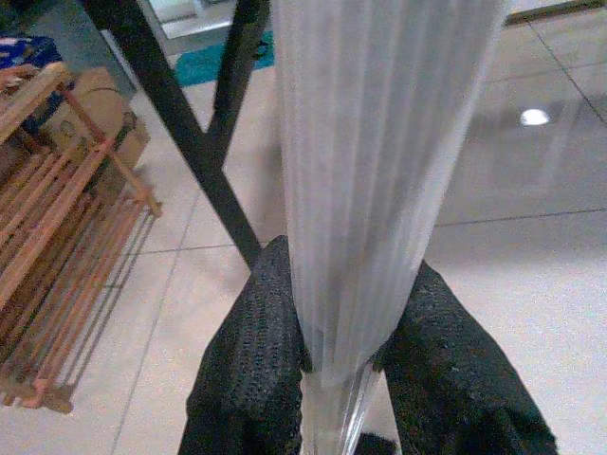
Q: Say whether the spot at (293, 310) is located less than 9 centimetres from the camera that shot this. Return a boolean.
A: true
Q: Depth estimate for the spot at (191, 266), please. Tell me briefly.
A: Estimated at 100.1 centimetres.
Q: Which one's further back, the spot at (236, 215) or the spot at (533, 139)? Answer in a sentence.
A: The spot at (533, 139) is further.
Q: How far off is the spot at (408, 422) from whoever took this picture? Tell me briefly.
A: Looks like 7.0 centimetres.
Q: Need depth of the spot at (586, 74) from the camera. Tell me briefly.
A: 107.4 centimetres or so.
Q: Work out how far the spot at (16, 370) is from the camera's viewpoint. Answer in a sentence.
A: The camera is 86.7 centimetres from the spot at (16, 370).
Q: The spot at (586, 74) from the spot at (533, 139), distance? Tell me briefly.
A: Straight line: 30.7 centimetres.
